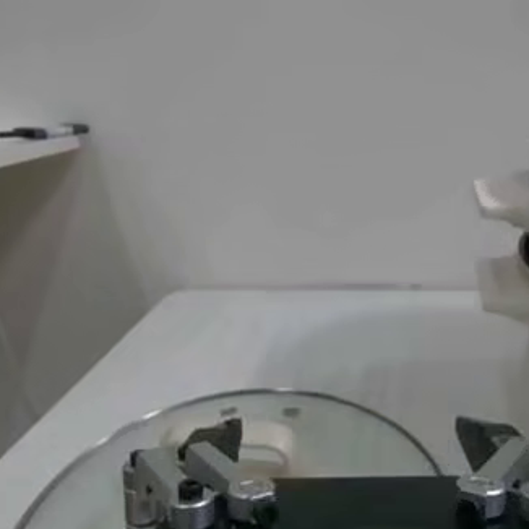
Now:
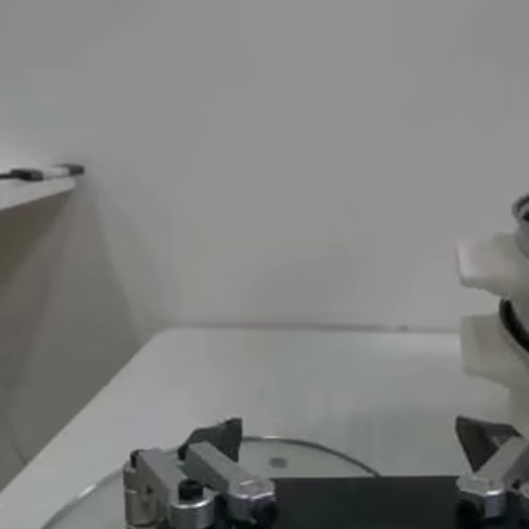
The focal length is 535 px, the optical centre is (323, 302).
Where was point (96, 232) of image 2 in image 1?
[102, 193]
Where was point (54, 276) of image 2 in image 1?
[61, 239]
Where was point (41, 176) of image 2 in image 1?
[45, 134]
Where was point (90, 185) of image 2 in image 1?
[94, 145]
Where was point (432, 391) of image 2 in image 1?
[446, 345]
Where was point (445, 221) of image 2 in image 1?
[458, 174]
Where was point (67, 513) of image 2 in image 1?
[80, 463]
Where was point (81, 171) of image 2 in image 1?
[86, 130]
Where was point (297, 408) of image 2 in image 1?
[309, 362]
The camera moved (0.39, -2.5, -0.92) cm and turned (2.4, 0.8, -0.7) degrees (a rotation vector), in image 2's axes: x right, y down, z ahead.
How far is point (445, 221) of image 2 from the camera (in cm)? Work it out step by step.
Match in image 1: (458, 174)
Lens distortion: small
Without the rotation = (458, 174) rotated by (-2.4, -0.8, 0.7) degrees = (450, 199)
Shift in y = 199 − 221 = -22 px
Pixels from centre = 199 − 302 = -103 px
Depth = (focal length × move down − pixels from centre × move ahead) / shift = (535 × (-2.5) − (-103) × (-0.92)) / (-22) = (-1337.5 − 94.76) / (-22) = -1432.26 / (-22) = 65.1 cm
